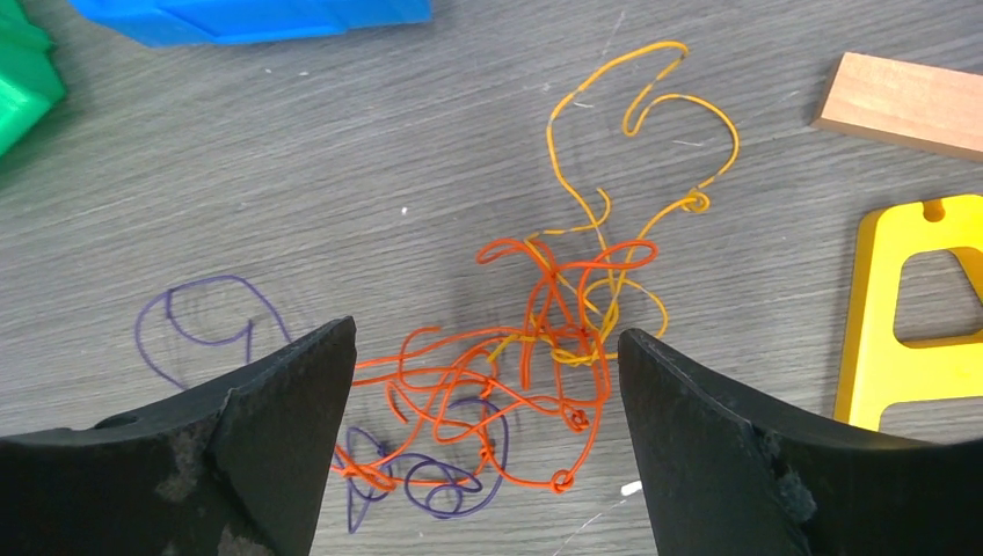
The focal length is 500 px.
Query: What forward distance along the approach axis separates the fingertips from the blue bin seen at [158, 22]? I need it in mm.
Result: Approximately 146 millimetres
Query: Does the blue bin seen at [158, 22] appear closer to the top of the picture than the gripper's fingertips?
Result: Yes
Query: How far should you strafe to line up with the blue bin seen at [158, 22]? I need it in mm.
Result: Left by 147 millimetres
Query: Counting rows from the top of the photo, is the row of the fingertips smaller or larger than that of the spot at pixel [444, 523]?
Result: Smaller
